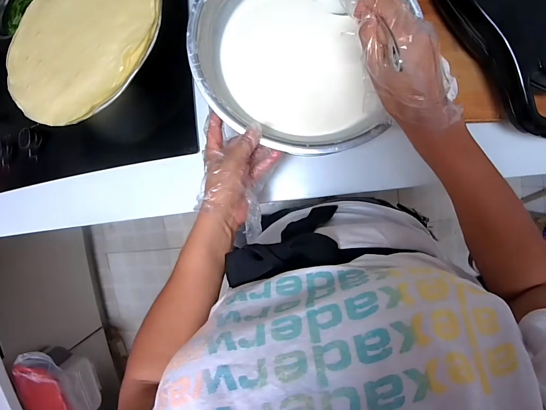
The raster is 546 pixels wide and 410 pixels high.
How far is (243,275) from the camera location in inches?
11.52

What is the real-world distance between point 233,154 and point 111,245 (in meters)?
1.240

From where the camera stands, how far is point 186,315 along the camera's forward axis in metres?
0.311

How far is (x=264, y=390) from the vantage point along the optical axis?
169 millimetres

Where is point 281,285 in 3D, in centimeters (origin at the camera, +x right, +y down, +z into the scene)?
(0.7, 6.3, 25.8)

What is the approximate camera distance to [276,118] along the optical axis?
0.430 m

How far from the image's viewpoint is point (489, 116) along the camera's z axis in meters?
0.422

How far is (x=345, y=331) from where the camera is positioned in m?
0.184

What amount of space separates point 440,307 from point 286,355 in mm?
94

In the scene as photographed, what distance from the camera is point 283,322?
0.206 metres

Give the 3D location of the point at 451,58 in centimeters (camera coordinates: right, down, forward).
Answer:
(26.8, -22.0, 42.1)

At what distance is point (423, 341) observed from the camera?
0.161 meters

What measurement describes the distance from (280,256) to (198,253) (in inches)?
3.81

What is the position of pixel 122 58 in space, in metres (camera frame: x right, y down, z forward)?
(-0.197, -0.196, 0.384)

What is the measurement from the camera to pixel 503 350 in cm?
14.7
